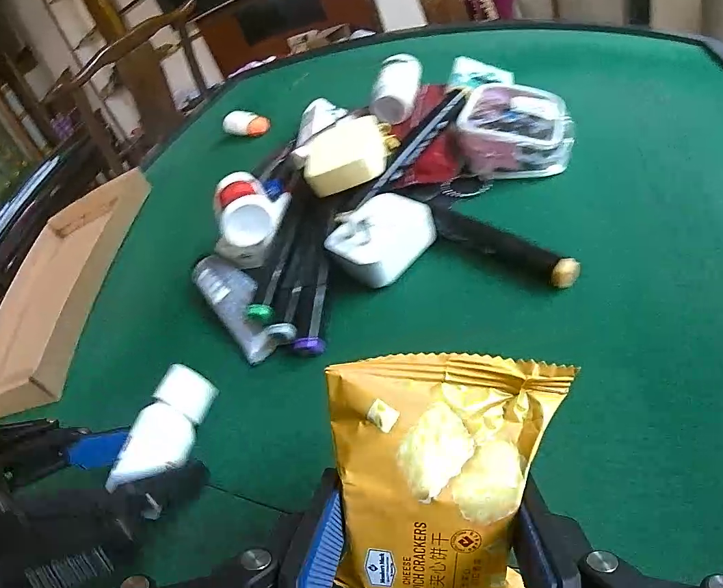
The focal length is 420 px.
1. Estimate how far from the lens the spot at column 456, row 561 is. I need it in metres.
Around 0.085 metres.
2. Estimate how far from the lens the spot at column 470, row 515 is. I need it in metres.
Around 0.085 metres.
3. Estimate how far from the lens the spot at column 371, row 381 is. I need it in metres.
Around 0.105 metres.
